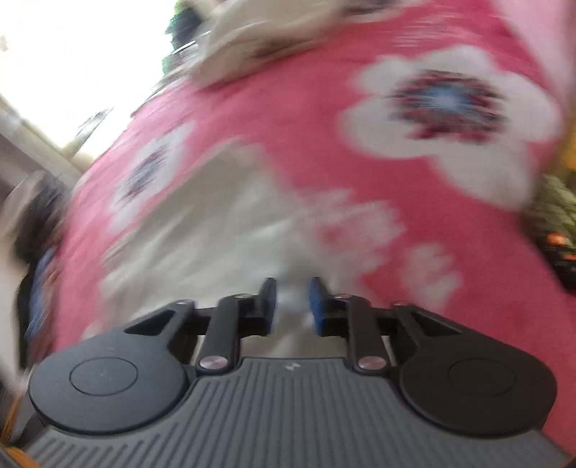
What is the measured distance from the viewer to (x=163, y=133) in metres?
0.521

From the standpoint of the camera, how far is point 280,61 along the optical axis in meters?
0.434

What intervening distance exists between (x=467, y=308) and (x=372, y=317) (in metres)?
0.097

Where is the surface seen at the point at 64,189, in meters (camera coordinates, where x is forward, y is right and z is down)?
(0.701, -0.826, -0.121)

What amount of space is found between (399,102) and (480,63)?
0.409 feet

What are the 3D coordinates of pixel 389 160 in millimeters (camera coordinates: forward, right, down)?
(215, 81, -54)

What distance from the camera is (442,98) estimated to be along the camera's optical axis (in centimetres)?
22.1

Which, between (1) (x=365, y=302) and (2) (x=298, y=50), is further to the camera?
(2) (x=298, y=50)

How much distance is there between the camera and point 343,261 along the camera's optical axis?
0.185 m

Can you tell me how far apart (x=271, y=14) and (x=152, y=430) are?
61.3 centimetres

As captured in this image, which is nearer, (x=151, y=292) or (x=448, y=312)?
(x=448, y=312)

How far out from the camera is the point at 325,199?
8.75 inches

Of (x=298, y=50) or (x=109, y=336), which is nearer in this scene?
(x=109, y=336)

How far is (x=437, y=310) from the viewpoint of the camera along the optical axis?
14.0 centimetres

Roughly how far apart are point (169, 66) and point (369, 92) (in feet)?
7.662

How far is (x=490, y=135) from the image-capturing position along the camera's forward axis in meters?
0.177

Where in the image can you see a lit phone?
(557,241)

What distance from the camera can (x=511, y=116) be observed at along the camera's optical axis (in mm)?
172
